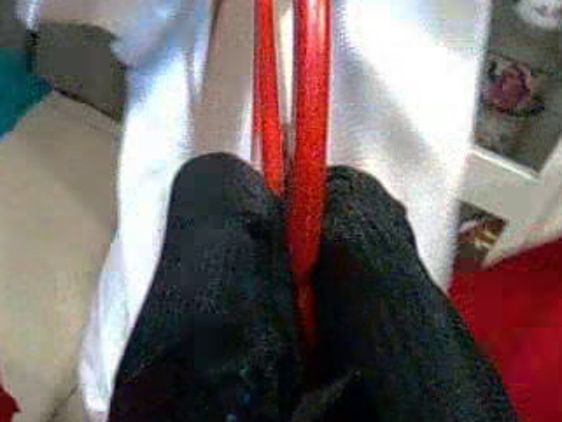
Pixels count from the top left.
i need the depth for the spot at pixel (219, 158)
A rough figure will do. Around 9 centimetres.
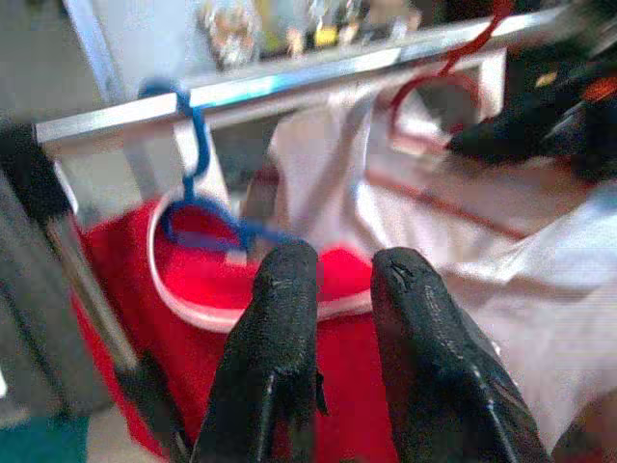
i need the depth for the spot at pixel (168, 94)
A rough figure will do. Around 21 centimetres.
